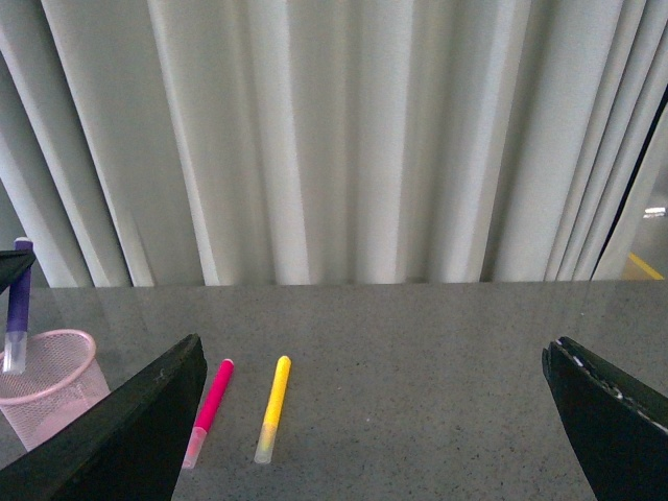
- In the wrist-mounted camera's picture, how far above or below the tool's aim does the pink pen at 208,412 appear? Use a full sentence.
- According to the wrist camera, the pink pen at 208,412 sits relative to the claw's center line at 28.6 cm down.
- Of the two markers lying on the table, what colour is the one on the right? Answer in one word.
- Yellow
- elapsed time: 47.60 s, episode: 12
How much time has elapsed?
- 47.60 seconds
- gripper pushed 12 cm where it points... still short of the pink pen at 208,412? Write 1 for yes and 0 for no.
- 1
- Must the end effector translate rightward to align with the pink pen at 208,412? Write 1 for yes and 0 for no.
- 0
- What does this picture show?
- A dark grey table in front of pale curtains has a pink marker and a yellow marker lying on it, with a purple marker held up by a gripper beside a pale pink basket at the left.
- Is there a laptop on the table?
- No, there is no laptop on the table.
